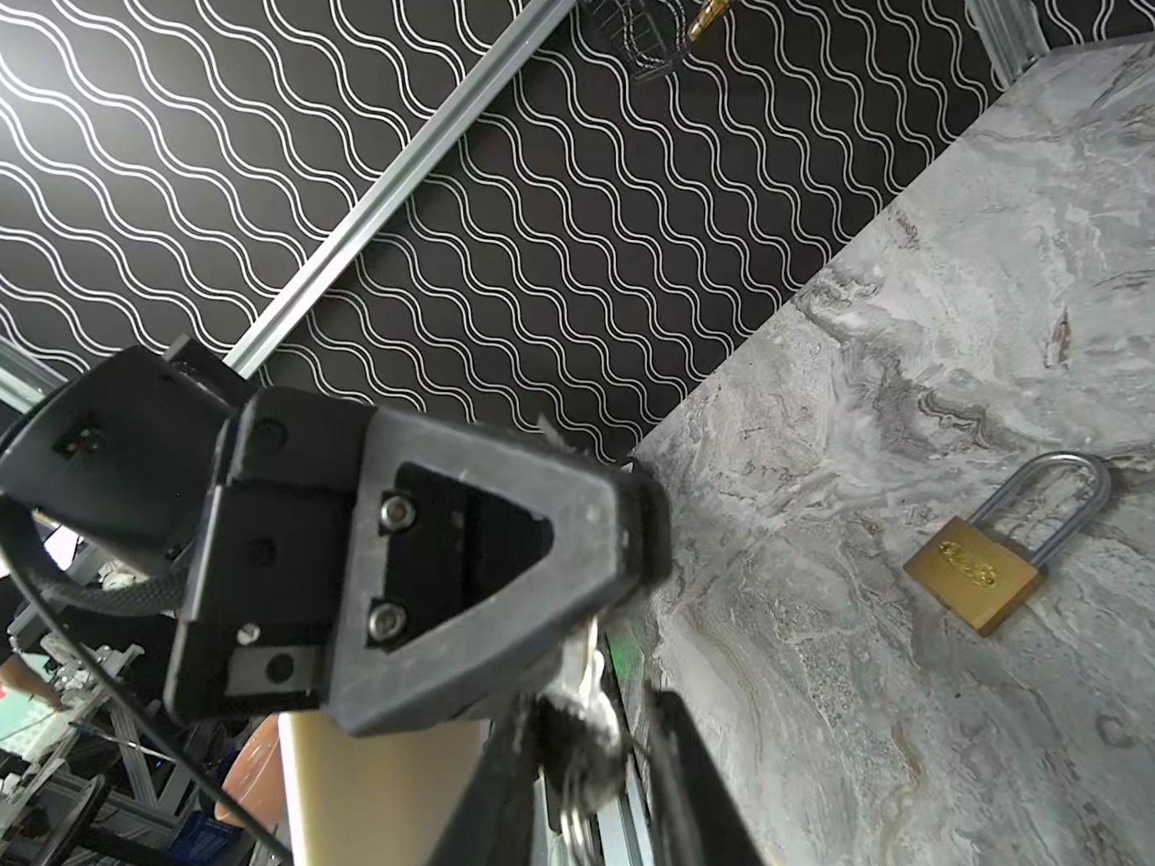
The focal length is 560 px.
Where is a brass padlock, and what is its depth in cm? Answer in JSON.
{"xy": [966, 567], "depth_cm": 32.6}
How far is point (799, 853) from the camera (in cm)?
31.0
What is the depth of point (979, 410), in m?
0.401
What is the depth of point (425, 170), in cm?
57.2
